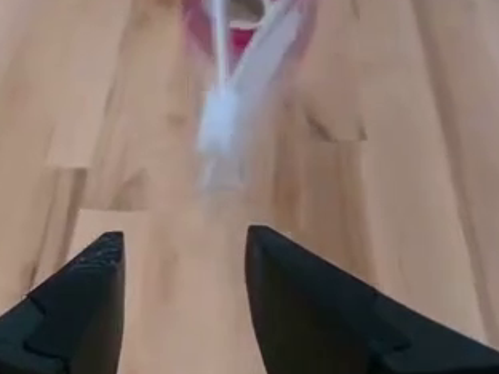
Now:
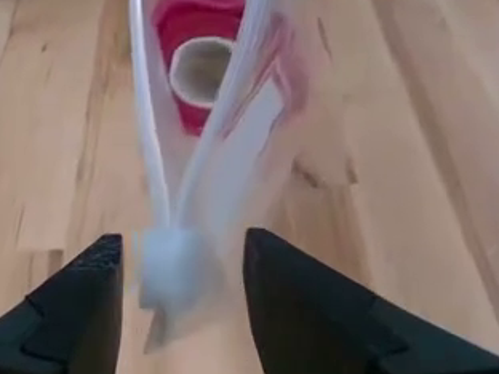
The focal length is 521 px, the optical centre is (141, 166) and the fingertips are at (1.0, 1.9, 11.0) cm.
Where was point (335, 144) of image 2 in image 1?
[350, 107]
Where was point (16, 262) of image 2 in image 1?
[43, 177]
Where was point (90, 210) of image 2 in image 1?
[116, 137]
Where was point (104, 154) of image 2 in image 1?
[133, 87]
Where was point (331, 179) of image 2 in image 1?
[342, 135]
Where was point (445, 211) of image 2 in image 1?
[443, 179]
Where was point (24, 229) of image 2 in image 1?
[53, 147]
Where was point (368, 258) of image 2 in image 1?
[367, 209]
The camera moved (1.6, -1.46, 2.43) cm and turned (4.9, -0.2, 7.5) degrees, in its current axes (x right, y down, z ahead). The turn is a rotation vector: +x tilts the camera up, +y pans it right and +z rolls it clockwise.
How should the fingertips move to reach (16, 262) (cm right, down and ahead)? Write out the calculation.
In image 1: (43, 177)
Lens distortion: small
Without the rotation = (43, 177) rotated by (-4.9, 0.2, -7.5) degrees = (49, 234)
Disparity in x = 49 − 16 = 33 px
Pixels from centre = 49 − 141 = -92 px
Depth = (focal length × move right − pixels from centre × move ahead) ÷ disparity = (521 × 1.6 − (-92) × 2.43) ÷ 33 = (833.6 − (-223.56)) ÷ 33 = 1057.16 ÷ 33 = 32.0 cm
Right of the camera = (x − centre x) × depth ÷ focal length = (16 − 141) × 32.0 ÷ 521 = -7.7 cm
Down from the camera = (y − centre y) × depth ÷ focal length = (262 − 166) × 32.0 ÷ 521 = 5.9 cm
Offset = (right, down, depth) − fingertips = (-7.7, 5.9, 32.0) − (1.0, 1.9, 11.0) = (-8.7, 4.0, 21.0) cm
Would the fingertips close on that exact spot? no
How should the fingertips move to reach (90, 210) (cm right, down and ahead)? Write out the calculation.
In image 1: (116, 137)
Lens distortion: small
Without the rotation = (116, 137) rotated by (-4.9, 0.2, -7.5) degrees = (117, 185)
Disparity in x = 117 − 90 = 27 px
Pixels from centre = 117 − 141 = -24 px
Depth = (focal length × move right − pixels from centre × move ahead) ÷ disparity = (521 × 1.6 − (-24) × 2.43) ÷ 27 = (833.6 − (-58.32)) ÷ 27 = 891.92 ÷ 27 = 33.0 cm
Right of the camera = (x − centre x) × depth ÷ focal length = (90 − 141) × 33.0 ÷ 521 = -3.2 cm
Down from the camera = (y − centre y) × depth ÷ focal length = (210 − 166) × 33.0 ÷ 521 = 2.8 cm
Offset = (right, down, depth) − fingertips = (-3.2, 2.8, 33.0) − (1.0, 1.9, 11.0) = (-4.2, 0.9, 22.0) cm
Would the fingertips close on that exact spot? no
